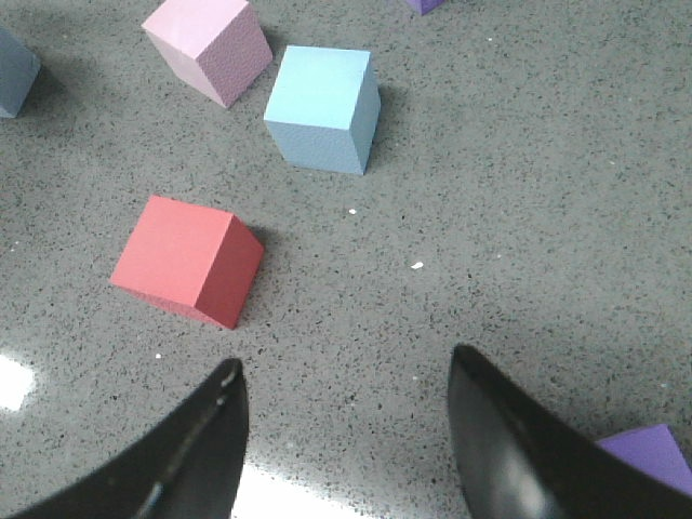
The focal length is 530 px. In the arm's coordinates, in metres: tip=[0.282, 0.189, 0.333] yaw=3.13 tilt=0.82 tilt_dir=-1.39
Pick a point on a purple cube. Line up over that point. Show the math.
Purple cube: at (650, 449)
Going straight down, the gripper lands at: (433, 460)
Gap right in the image ≈ 0.100 m
Gap up in the image ≈ -0.002 m
Image right, in the arm's axes = (cos(yaw), sin(yaw)) = (cos(3.13), sin(3.13)) = (-1.000, 0.012)
Image up, in the arm's axes = (-sin(yaw), cos(yaw)) = (-0.012, -1.000)
Move = gap right * image right + gap up * image up = 0.100 * (-1.000, 0.012) + (-0.002) * (-0.012, -1.000) = (-0.100, 0.003) m
Target = tip + move = (0.282, 0.189) + (-0.100, 0.003) = (0.182, 0.192) m
Length of the move = sqrt((-0.100)^2 + 0.003^2) = 0.100 m
Lined up to begin with (within 0.02 m)? 0.100 >= 0.02, so no
